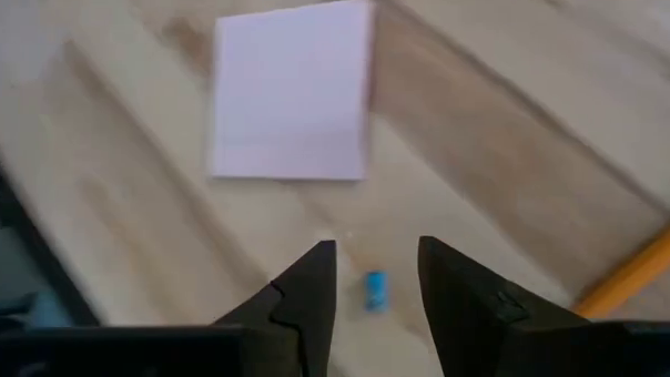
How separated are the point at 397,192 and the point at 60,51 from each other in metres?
0.22

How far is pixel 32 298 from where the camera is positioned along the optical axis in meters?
0.22

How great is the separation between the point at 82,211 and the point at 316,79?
0.16 metres

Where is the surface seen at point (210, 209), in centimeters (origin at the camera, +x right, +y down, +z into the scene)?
(-6.0, 1.0, 17.5)

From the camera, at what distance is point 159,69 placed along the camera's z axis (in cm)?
18.9

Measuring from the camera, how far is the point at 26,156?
0.23 metres

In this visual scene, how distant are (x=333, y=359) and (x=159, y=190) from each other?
0.392 feet

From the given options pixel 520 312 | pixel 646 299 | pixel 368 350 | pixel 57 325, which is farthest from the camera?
pixel 57 325

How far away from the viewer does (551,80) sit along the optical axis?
0.13m

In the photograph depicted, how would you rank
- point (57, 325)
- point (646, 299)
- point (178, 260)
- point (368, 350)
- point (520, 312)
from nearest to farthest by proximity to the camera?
point (520, 312), point (646, 299), point (368, 350), point (178, 260), point (57, 325)

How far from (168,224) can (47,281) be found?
0.324 ft

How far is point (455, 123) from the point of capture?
5.44 inches

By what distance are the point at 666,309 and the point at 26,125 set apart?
1.083 ft

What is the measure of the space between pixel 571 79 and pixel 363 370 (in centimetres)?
13.8

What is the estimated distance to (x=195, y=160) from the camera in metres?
0.18

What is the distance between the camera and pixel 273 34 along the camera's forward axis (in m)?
0.17

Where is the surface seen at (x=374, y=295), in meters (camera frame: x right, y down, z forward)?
(0.016, 0.044, 0.146)

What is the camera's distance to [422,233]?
5.56 inches

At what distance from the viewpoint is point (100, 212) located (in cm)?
20.3

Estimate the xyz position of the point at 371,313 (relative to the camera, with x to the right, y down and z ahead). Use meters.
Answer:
(0.015, 0.052, 0.148)

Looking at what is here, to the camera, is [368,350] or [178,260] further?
[178,260]

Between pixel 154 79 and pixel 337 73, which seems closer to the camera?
pixel 337 73
